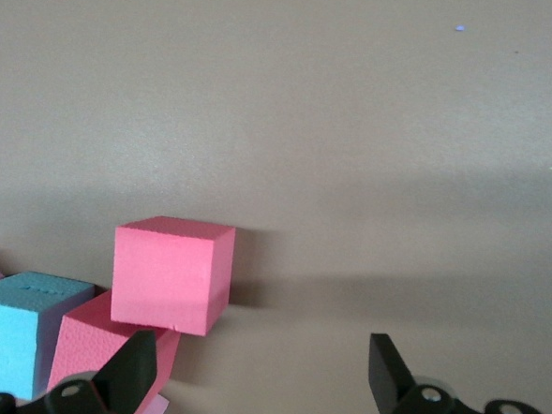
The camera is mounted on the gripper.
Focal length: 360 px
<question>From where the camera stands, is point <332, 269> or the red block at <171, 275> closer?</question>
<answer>The red block at <171, 275>.</answer>
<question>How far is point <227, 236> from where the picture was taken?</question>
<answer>Roughly 24.5 centimetres.</answer>
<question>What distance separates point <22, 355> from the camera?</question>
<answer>Roughly 23.3 centimetres.</answer>
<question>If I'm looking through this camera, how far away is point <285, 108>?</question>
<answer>Roughly 25.7 centimetres.</answer>
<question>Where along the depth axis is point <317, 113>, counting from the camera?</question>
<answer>Roughly 25.4 centimetres.</answer>
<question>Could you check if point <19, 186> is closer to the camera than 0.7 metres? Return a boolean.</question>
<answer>True</answer>
